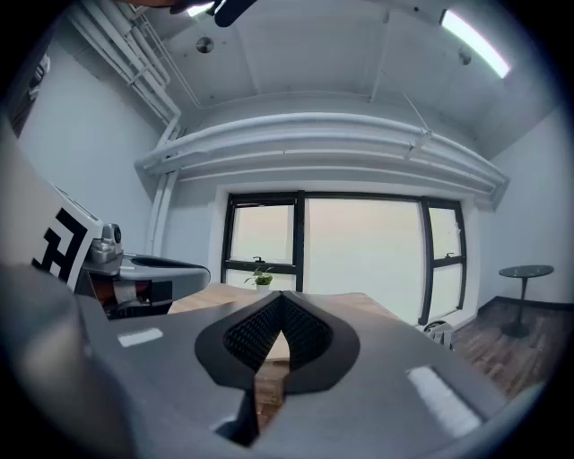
What depth does the camera see the spot at column 306, row 231 at?
A. 2.65 m B. 1.52 m
B
Where along the depth axis is the spot at column 359, row 246, counting from the camera?
A. 2.23 m B. 1.42 m
B
Depth-wise, the spot at column 236, row 233 or the spot at column 352, row 158: which comes first?
A. the spot at column 352, row 158 B. the spot at column 236, row 233
A
Camera distance of the spot at column 316, row 236?
A. 1.50 m B. 0.74 m
A
Need depth of the spot at column 348, row 248 from the camera.
A. 4.82 m B. 8.83 m C. 1.43 m D. 2.63 m
C
For this image, is the spot at column 384, row 271 less than 0.95 m away from the camera?
A. Yes B. No
B
Kindly provide the distance between the spot at column 306, row 231 and the spot at column 236, row 233.
A. 0.57 m B. 0.85 m
B
The spot at column 348, row 248 to the spot at column 359, row 246, how far?
A. 0.07 m B. 0.09 m C. 0.13 m
C
